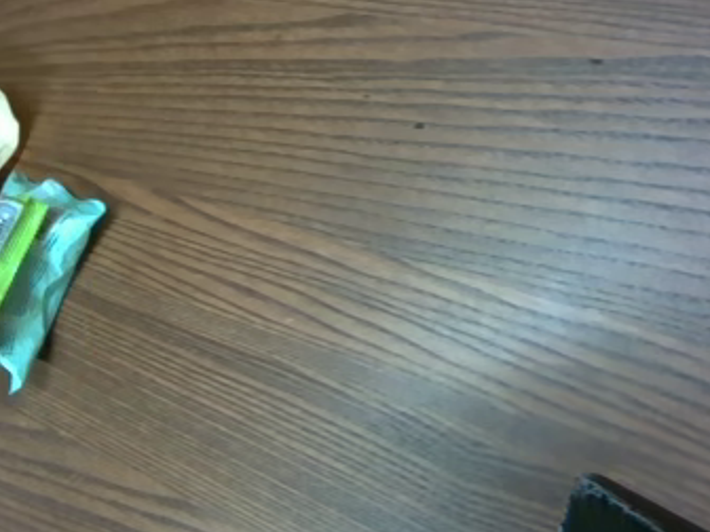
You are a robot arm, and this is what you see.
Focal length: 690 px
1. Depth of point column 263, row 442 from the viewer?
Point column 263, row 442 is at a depth of 36.8 centimetres.
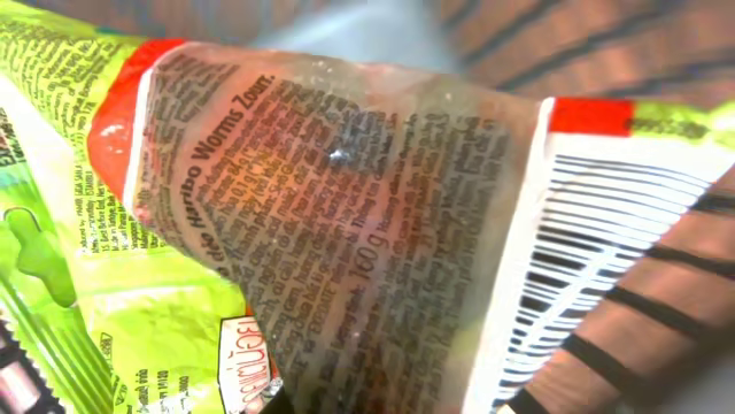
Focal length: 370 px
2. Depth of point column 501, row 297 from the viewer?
Point column 501, row 297 is at a depth of 6.4 centimetres.
